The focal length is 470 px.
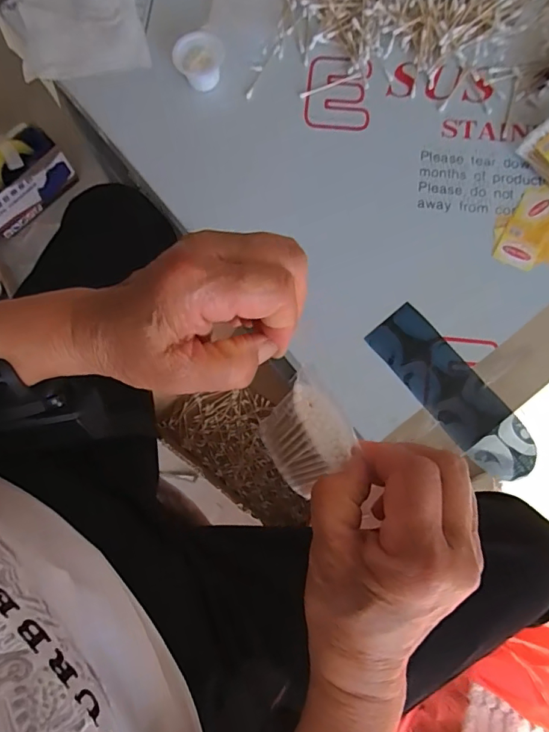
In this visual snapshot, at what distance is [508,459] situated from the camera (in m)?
0.422

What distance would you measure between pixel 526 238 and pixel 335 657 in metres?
0.447

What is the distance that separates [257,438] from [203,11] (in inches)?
23.84

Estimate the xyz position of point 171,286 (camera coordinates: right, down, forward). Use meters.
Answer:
(-0.043, -0.032, 0.203)

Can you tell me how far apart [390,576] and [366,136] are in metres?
0.483

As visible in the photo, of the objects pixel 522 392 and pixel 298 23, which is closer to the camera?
pixel 522 392

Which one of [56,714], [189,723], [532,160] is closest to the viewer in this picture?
[56,714]

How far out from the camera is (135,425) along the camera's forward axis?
1.325 feet

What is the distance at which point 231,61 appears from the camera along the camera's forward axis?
548 mm

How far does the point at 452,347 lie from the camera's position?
459mm

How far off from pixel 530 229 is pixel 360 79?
0.801 ft

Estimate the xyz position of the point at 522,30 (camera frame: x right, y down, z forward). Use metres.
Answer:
(0.260, -0.345, 0.533)

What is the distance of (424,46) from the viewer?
549mm

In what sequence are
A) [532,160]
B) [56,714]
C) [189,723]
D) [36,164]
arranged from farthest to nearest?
[36,164] > [532,160] > [189,723] > [56,714]

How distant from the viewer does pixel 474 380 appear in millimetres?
448

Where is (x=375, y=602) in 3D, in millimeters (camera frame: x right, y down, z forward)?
(41, 97, 180)

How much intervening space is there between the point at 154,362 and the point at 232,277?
0.053m

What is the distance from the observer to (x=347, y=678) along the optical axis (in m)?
0.191

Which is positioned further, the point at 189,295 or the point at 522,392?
the point at 522,392

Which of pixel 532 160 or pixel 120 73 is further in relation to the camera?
pixel 120 73

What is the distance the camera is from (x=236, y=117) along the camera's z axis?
1.813ft

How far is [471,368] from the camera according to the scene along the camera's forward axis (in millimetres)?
451

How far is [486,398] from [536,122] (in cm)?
30.0
